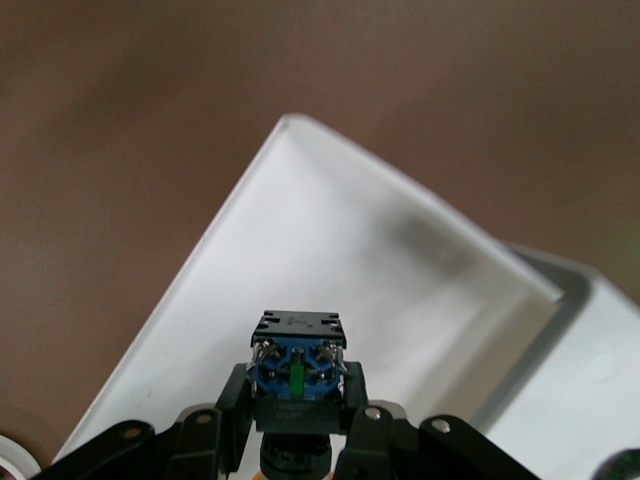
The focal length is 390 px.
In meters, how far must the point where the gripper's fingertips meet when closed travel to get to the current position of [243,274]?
0.078

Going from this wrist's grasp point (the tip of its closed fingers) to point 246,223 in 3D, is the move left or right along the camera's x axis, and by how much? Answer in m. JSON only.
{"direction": "left", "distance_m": 0.031}

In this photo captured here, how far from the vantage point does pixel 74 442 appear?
0.714 ft

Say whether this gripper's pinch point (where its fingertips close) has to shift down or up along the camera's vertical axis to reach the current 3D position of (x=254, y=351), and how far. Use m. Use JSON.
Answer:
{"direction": "up", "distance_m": 0.018}

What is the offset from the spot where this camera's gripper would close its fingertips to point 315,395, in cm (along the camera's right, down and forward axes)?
(0.8, -0.4, -2.3)

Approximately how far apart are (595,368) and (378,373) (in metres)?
0.118

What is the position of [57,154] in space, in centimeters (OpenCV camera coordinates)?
(-27.1, -8.9, 39.2)

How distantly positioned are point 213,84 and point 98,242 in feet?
0.685

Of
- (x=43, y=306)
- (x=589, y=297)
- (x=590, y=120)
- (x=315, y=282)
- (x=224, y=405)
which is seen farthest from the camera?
(x=590, y=120)

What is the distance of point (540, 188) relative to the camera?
1.520 feet

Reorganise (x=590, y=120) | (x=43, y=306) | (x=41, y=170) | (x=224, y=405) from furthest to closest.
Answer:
(x=590, y=120) → (x=43, y=306) → (x=41, y=170) → (x=224, y=405)

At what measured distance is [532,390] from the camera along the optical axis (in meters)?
0.190

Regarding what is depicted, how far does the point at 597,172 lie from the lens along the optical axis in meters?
0.468

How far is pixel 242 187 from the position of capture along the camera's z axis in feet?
0.685

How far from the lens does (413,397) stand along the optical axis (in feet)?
0.836

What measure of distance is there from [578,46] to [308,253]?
0.430 m

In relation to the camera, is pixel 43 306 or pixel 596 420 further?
pixel 43 306

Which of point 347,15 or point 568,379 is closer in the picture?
point 568,379

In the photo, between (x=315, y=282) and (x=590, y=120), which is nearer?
(x=315, y=282)

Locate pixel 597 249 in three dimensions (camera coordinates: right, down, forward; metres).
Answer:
(0.351, 0.010, 0.490)

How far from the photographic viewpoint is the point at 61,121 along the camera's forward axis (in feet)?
1.269

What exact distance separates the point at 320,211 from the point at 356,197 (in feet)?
0.073

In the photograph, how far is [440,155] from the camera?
44.0 centimetres

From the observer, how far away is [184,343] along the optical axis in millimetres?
223

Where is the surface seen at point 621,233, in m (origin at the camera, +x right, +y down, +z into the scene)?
(0.382, -0.010, 0.490)

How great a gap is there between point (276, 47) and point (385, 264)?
0.926 ft

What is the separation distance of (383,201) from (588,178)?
382mm
